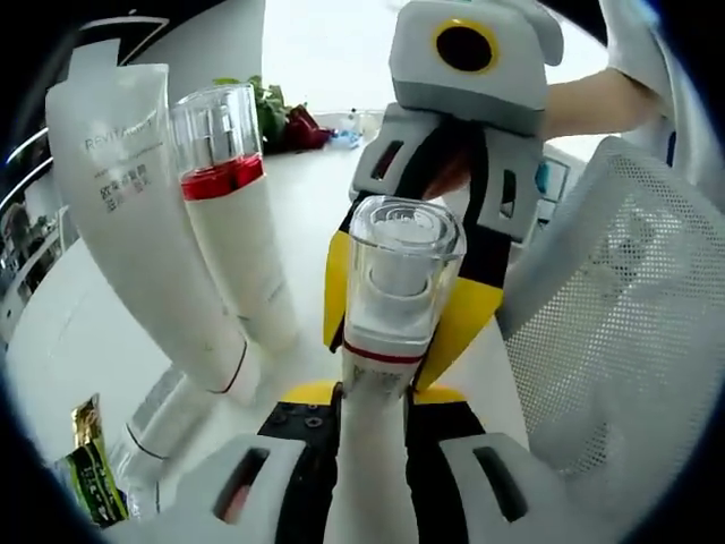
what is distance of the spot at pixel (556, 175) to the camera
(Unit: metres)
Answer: 1.675 metres
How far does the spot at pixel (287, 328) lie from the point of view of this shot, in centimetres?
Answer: 15.7 centimetres
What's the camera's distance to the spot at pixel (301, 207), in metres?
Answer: 0.359 metres
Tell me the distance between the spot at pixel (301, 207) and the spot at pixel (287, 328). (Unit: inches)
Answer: 9.8 inches
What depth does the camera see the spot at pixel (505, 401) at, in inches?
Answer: 5.0 inches
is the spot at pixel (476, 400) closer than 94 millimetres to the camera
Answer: no
